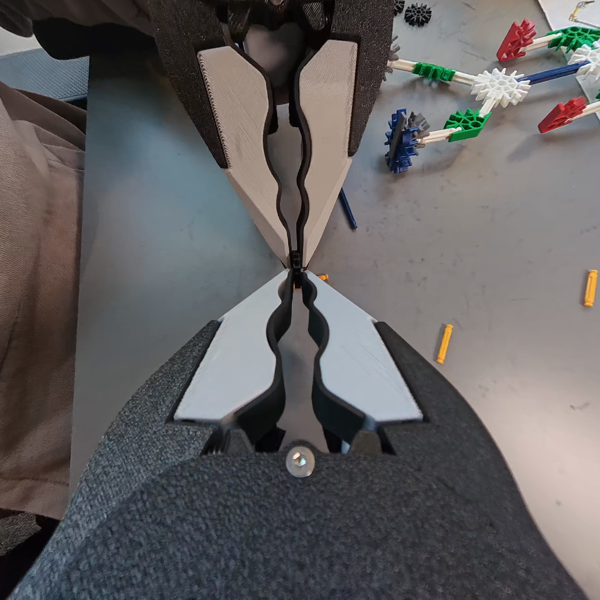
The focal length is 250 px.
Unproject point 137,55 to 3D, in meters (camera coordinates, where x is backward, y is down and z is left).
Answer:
(-0.229, -0.223, 0.148)

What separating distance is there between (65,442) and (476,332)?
0.291 meters

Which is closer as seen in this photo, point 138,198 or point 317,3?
point 317,3

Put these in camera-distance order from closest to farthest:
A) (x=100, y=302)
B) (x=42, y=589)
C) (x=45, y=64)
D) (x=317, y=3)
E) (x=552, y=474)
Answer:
(x=42, y=589) < (x=317, y=3) < (x=552, y=474) < (x=100, y=302) < (x=45, y=64)

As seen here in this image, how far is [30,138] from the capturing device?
189 millimetres

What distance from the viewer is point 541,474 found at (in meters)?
0.145

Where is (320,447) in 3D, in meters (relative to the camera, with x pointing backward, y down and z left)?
(-0.153, 0.090, -0.012)

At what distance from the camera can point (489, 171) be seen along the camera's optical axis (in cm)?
18.9

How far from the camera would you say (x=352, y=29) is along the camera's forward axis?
0.325 feet

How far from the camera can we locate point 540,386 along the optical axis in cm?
15.5

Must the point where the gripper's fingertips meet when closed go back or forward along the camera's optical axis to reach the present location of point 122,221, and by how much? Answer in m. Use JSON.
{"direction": "forward", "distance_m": 0.040}

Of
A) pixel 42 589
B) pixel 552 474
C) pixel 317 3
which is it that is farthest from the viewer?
pixel 552 474

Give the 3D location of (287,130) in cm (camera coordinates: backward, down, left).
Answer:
(-20.5, -13.8, 1.1)

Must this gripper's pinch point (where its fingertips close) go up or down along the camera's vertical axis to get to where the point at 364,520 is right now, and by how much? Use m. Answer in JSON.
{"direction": "down", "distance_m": 0.053}

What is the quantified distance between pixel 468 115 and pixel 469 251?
100 mm

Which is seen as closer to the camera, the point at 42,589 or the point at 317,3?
the point at 42,589

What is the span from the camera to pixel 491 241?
0.177 metres

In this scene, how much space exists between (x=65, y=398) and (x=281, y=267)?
18.0 centimetres

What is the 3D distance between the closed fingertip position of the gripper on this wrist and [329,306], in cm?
5.1

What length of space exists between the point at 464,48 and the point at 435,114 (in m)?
0.075

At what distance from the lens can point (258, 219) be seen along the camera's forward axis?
0.136 metres

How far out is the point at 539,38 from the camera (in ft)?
0.661

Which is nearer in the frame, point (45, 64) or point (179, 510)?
point (179, 510)

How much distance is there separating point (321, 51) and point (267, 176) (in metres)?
0.051

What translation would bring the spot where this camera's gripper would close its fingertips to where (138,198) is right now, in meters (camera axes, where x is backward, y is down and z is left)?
(-0.044, -0.065, 0.126)

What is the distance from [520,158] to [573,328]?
0.423ft

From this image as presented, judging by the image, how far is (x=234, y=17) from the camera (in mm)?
93
